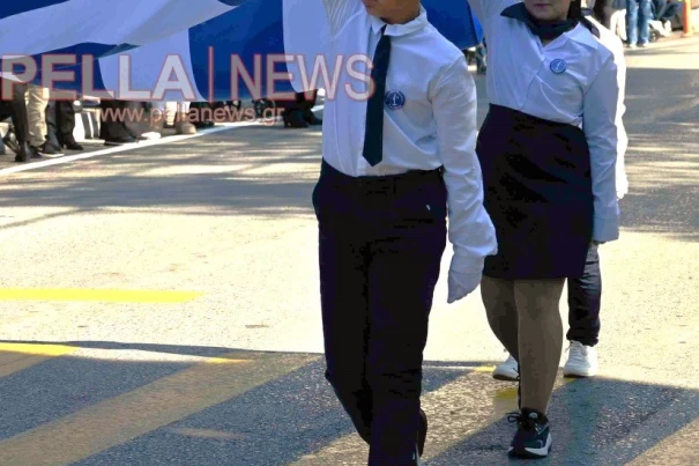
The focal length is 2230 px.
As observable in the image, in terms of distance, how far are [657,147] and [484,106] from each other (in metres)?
2.88

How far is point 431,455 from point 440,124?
1.75 metres

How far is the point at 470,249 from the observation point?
6.39m

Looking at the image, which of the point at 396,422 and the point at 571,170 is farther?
the point at 571,170

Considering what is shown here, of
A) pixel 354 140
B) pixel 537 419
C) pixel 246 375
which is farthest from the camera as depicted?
pixel 246 375

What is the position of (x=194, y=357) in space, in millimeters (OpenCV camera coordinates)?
(-645, 520, 9320)

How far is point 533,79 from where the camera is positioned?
769 centimetres

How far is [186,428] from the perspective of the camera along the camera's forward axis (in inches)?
317

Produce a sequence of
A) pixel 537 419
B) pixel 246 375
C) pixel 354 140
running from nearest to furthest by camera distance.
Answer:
1. pixel 354 140
2. pixel 537 419
3. pixel 246 375

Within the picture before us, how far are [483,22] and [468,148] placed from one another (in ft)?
4.36

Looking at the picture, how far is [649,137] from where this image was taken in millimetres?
17551

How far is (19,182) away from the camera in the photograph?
15709 mm

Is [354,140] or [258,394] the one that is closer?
[354,140]

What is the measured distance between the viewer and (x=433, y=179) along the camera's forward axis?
6288 millimetres

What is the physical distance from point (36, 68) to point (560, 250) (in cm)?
194

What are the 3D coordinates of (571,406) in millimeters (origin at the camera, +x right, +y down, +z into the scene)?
(814, 636, 8363)

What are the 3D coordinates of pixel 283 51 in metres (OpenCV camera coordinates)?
(-0.23, -0.65, 7.94)

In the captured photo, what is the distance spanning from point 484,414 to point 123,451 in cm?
139

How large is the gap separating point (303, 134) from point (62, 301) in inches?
323

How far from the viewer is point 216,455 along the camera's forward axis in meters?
7.65

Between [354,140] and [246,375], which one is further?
[246,375]

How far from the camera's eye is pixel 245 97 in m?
7.99

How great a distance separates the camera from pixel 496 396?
338 inches
